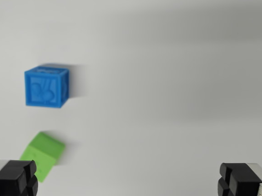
<question>What width must the gripper clear to close on the blue cube located at (46, 86)? Use inches.</question>
<answer>I'd put it at 2.7 in.</answer>
